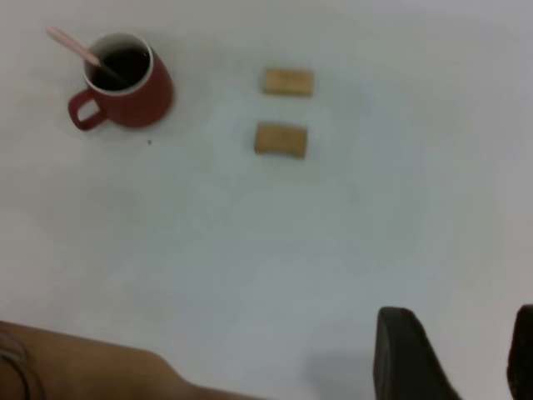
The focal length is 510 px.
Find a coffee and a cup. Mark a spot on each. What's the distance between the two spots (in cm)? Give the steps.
Coffee: pixel (128, 62), depth ≈ 59.1 cm
Cup: pixel (137, 106), depth ≈ 56.9 cm
Offset in the image plane ≈ 5.6 cm
Depth offset = 59.1 - 56.9 = 2.2 cm
Total distance = √(offset in the image plane² + depth offset²) = √(5.6² + 2.2²) = 6.0 cm
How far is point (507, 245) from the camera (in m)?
0.580
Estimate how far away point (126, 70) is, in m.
0.593
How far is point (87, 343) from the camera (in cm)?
55.1
